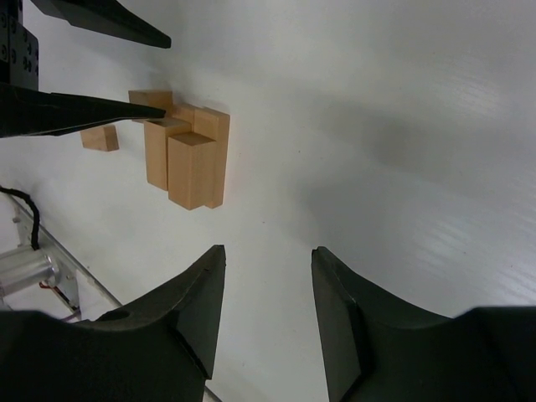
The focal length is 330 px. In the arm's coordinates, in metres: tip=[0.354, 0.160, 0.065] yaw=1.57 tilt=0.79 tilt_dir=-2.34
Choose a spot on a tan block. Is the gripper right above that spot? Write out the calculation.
Tan block: at (99, 138)
Going straight down, the gripper lands at: (342, 204)
Error right in the picture ≈ -0.261 m
Error up in the picture ≈ 0.023 m
Picture right, in the arm's axes = (cos(yaw), sin(yaw)) = (cos(1.57), sin(1.57)) = (0.001, 1.000)
Picture up, in the arm's axes = (-sin(yaw), cos(yaw)) = (-1.000, 0.001)
Move = error right × picture right + error up × picture up = -0.261 × (0.001, 1.000) + 0.023 × (-1.000, 0.001) = (-0.023, -0.261) m
Goal = tip + move = (0.354, 0.160) + (-0.023, -0.261) = (0.331, -0.101) m
Distance to move = √((-0.023)² + (-0.261)²) = 0.262 m
Lined up (within 0.02 m)? 0.262 ≥ 0.02, so no
